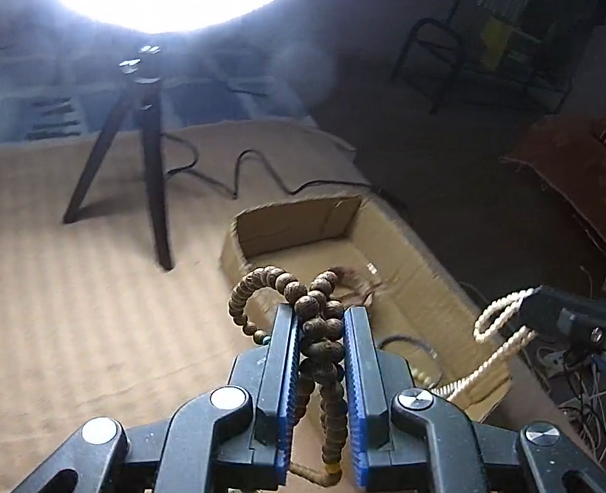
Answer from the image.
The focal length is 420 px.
(1) i need the depth for the spot at pixel (506, 271)
Roughly is fine. Reply in plain English.
Solution: Its depth is about 1.1 meters.
(2) Tell me how far into the scene the spot at pixel (439, 193) sits, measured from the camera. Roughly is fine. Reply in plain English.
Solution: I'd estimate 1.3 meters.
(3) In this picture, how far from the camera is the spot at pixel (563, 99)? Roughly is fine. Reply in plain English.
Solution: Estimated at 2.5 meters.
(4) Looking at this photo, would you say the spot at pixel (327, 126) is nearer to the camera than the spot at pixel (178, 291)?
Solution: nope
(5) does the spot at pixel (370, 460) sit further than 0.1 meters away from the lens
Solution: nope
